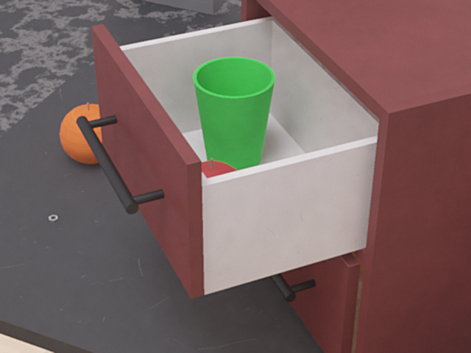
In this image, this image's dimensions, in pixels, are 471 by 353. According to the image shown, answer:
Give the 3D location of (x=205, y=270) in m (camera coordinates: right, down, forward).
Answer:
(-0.024, 0.077, 0.801)

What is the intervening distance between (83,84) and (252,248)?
2.240 feet

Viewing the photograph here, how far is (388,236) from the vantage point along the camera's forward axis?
838 millimetres

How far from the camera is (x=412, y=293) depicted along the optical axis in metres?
0.895

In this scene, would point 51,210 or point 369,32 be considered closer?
point 369,32

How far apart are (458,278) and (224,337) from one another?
249 millimetres

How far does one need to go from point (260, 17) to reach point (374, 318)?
0.323m

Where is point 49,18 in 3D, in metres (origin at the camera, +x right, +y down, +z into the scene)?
(-0.610, -0.518, 3.215)

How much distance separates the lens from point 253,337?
1.007 meters

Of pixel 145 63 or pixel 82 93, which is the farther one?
pixel 82 93

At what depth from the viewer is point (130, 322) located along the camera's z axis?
1.025 m

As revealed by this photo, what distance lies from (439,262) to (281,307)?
21.7cm

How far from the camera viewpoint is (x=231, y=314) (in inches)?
40.75

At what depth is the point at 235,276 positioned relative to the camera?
820mm

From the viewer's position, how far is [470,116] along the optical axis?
799mm

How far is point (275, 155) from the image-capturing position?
38.50 inches

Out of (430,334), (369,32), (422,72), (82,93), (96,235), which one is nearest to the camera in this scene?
(422,72)

